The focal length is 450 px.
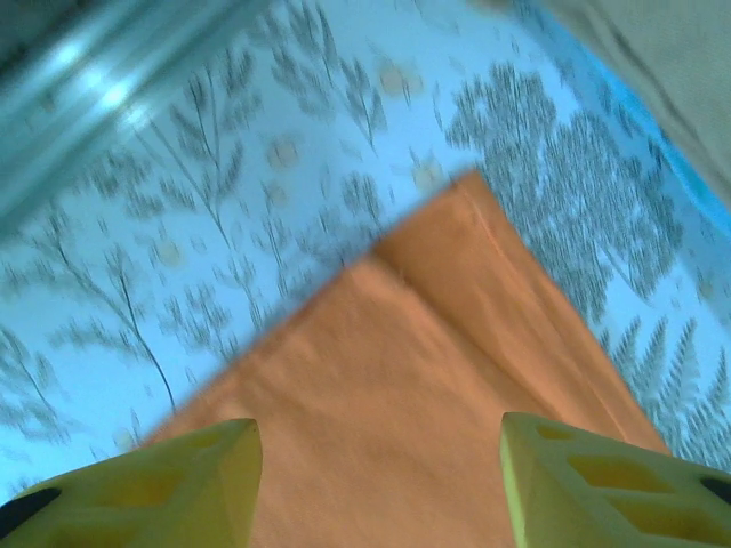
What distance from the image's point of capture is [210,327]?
0.205 m

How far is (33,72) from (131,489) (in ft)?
0.760

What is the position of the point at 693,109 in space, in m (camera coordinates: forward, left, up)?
(0.173, -0.127, 0.065)

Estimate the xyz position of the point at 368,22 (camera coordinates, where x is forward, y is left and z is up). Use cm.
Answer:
(20.2, 0.1, 11.6)

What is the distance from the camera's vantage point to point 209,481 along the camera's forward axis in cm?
6.9

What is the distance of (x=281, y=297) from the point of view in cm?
21.0

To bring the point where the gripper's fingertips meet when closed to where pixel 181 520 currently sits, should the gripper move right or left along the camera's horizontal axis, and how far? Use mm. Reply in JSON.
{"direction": "left", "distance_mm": 27}

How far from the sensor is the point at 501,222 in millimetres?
224

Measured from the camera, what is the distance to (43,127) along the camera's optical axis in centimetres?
19.6

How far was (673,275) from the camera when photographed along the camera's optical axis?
25.1 centimetres

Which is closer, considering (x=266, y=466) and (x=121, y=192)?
(x=121, y=192)

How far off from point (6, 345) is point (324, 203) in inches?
5.94

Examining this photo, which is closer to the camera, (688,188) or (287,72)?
(287,72)

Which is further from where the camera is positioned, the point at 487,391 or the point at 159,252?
the point at 487,391

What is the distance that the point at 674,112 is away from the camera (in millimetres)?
178

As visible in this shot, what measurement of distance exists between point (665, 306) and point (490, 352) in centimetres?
11.5

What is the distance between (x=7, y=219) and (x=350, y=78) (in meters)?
0.159

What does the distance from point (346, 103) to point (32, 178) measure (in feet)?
0.455

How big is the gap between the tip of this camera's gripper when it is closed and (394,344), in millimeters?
125

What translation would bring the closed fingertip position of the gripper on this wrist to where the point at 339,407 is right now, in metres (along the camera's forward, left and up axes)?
(0.124, 0.016, -0.030)

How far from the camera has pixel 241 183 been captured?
200 millimetres

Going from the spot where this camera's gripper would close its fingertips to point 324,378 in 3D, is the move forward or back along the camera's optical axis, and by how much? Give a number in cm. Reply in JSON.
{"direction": "forward", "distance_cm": 12.1}

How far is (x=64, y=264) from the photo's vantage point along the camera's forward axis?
0.623 feet

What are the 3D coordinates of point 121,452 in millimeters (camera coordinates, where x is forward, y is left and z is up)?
(204, 115, -82)

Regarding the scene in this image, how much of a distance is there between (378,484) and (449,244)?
0.415 ft
